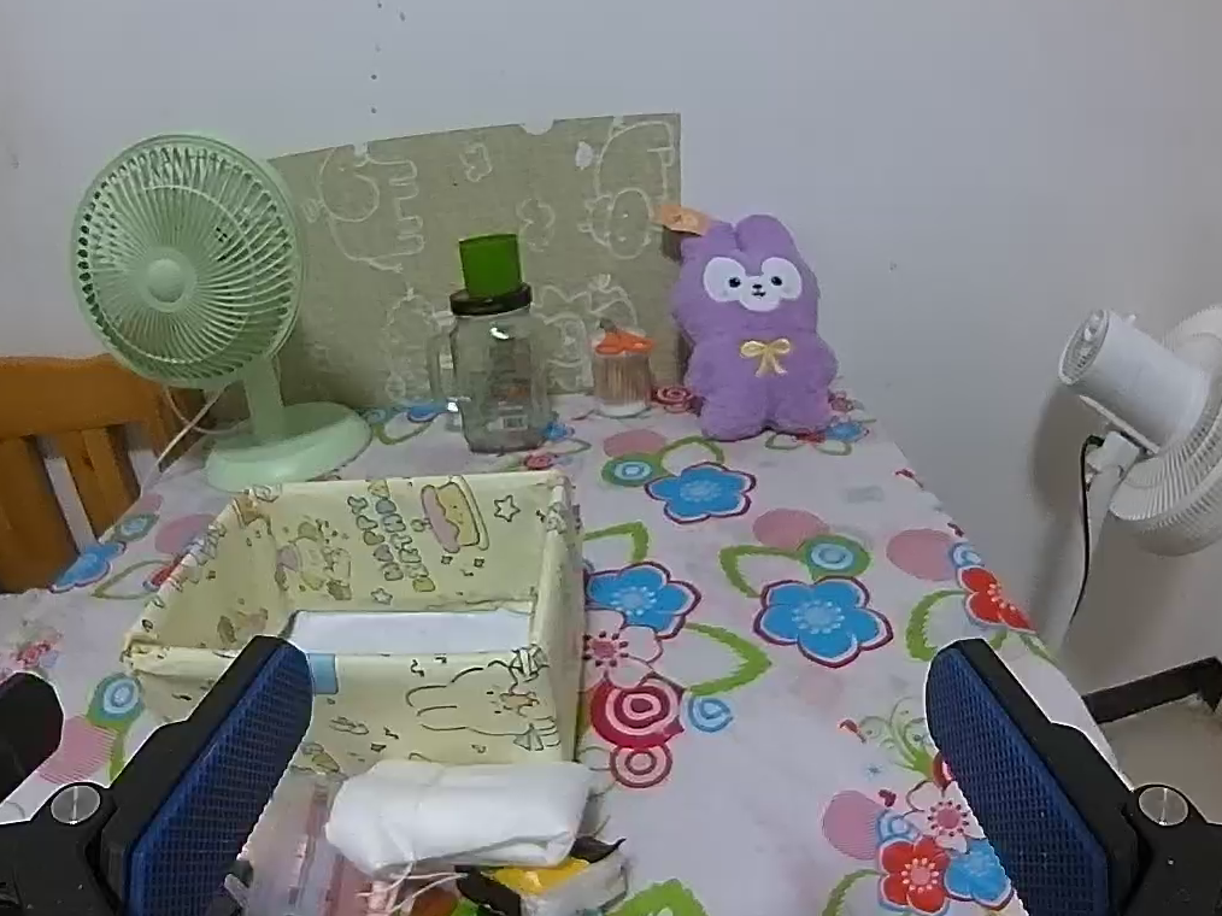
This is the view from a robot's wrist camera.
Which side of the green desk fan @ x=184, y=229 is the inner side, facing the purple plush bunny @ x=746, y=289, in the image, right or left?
Right
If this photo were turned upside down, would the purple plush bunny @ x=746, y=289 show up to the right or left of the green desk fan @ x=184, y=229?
Left
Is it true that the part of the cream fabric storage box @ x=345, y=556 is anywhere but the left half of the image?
No
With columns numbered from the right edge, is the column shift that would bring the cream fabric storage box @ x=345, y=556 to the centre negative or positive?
Negative
